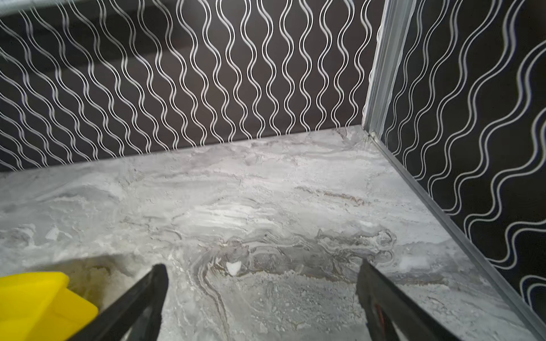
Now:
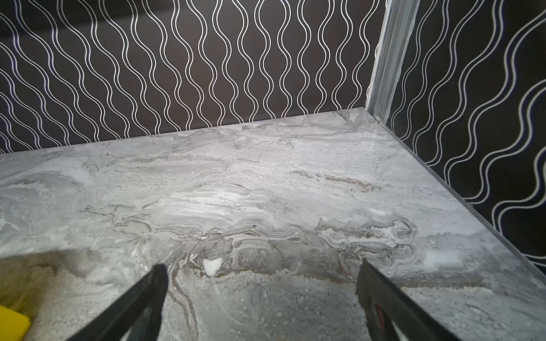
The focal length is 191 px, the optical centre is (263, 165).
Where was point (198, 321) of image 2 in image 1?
[226, 309]
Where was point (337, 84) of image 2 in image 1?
[335, 105]
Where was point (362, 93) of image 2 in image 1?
[359, 112]
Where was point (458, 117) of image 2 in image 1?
[437, 141]
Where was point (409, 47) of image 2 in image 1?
[398, 75]
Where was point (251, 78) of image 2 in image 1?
[259, 101]
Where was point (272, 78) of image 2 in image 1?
[277, 101]
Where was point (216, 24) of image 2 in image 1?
[229, 57]
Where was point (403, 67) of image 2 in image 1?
[393, 91]
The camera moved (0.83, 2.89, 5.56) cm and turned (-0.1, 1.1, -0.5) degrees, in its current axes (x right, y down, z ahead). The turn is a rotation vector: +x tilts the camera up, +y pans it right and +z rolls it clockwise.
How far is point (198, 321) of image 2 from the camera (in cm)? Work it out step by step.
Same point in image 1: (226, 309)
Lens distortion: small, but non-square pixels can throw off triangulation
Estimated depth ≈ 17.0 cm
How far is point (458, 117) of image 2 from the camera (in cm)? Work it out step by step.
Same point in image 1: (437, 141)
Lens distortion: small
With the camera's turn undone = (437, 141) rotated by (0.1, -1.1, 0.5) degrees = (431, 143)
Disparity in x = 431 − 458 = -27 px
Pixels from centre = 431 − 263 = 168 px
Depth = (focal length × move right − pixels from centre × move ahead) ÷ disparity = (191 × 0.83 − 168 × 5.56) ÷ (-27) = (158.53 − 934.08) ÷ (-27) = -775.55 ÷ (-27) = 28.7 cm
